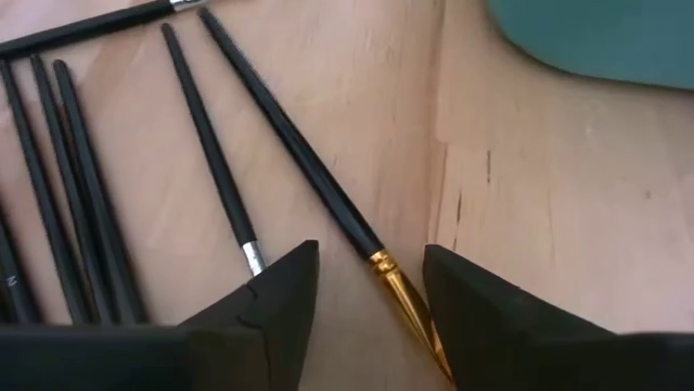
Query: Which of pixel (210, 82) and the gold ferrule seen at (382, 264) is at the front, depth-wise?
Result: gold ferrule seen at (382, 264)
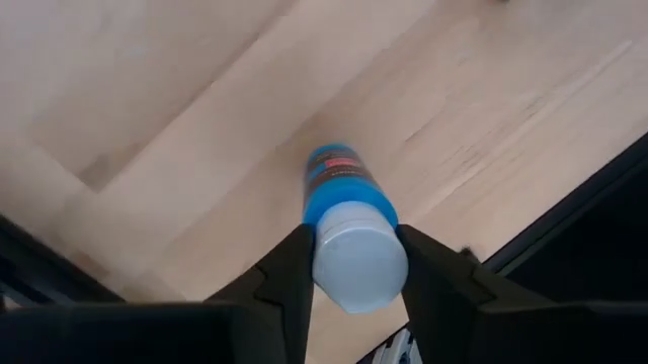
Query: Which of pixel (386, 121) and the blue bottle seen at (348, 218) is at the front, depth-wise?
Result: blue bottle seen at (348, 218)
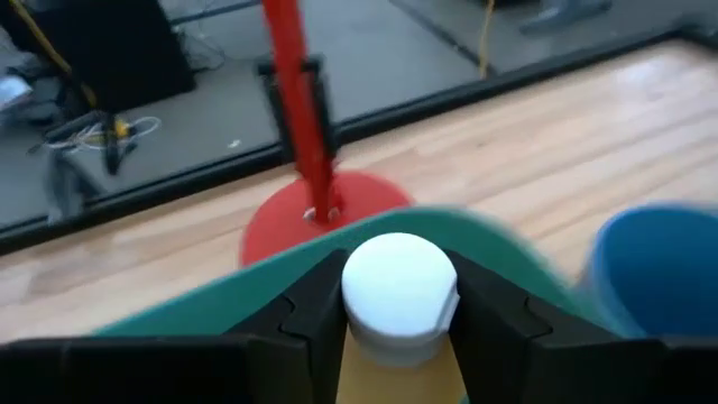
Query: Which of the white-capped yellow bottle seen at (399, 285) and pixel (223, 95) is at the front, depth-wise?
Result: white-capped yellow bottle seen at (399, 285)
